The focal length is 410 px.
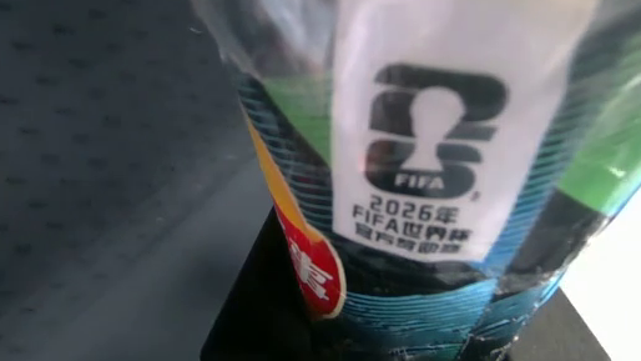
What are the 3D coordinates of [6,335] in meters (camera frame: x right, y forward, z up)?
(-0.212, 0.296, -0.105)

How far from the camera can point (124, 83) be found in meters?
0.301

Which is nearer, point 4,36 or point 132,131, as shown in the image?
point 4,36

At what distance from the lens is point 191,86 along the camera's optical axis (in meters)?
0.366

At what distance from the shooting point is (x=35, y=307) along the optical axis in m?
0.306

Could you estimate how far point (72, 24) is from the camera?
0.254m

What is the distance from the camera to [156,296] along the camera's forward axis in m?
0.358

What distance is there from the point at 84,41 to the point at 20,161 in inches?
3.19

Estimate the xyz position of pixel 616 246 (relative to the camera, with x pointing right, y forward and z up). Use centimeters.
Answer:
(35.6, 47.4, -8.0)

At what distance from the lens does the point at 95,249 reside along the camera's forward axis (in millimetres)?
331

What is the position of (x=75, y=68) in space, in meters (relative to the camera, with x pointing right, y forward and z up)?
(-0.150, 0.265, 0.069)

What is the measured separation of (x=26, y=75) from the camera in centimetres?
24.2

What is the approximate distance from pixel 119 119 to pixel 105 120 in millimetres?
11

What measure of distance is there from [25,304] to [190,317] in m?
0.111

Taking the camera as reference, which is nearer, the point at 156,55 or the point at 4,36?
the point at 4,36

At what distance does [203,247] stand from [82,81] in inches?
7.08

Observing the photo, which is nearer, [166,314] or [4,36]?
[4,36]

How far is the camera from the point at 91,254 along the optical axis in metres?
0.330

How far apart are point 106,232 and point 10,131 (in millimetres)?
113

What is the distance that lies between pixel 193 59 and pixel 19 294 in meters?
0.212

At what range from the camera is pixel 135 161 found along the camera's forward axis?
1.113 feet
